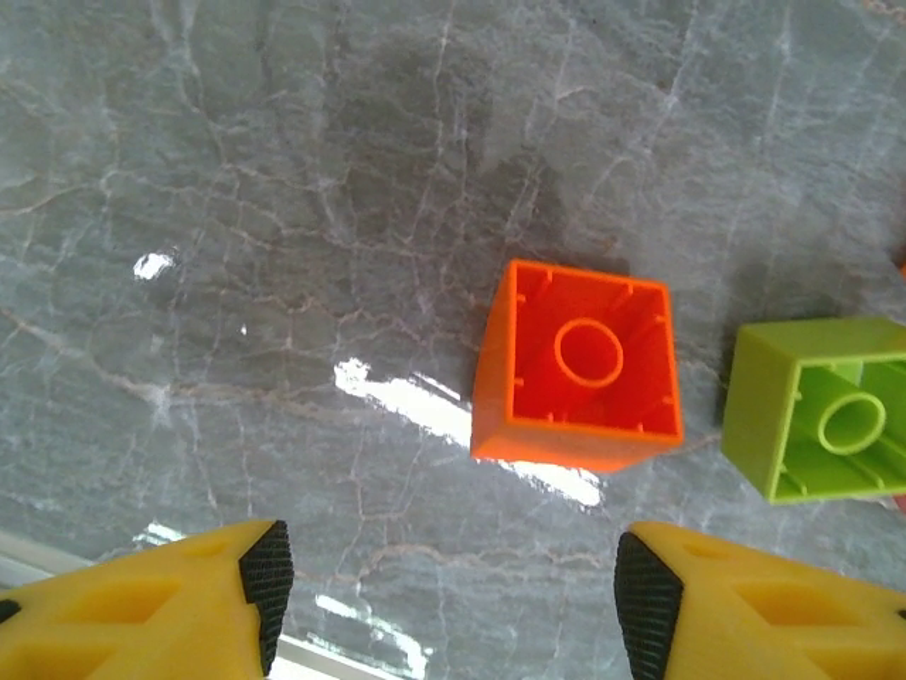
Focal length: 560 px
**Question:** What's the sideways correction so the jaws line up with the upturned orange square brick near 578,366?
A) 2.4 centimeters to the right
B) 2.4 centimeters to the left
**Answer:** A

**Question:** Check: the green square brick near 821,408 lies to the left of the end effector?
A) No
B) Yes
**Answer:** A

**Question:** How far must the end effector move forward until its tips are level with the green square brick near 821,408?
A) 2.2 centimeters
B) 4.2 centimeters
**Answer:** A

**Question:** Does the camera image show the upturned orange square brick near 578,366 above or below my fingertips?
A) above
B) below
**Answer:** A

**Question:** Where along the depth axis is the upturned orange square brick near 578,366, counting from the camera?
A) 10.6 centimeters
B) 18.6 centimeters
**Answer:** A

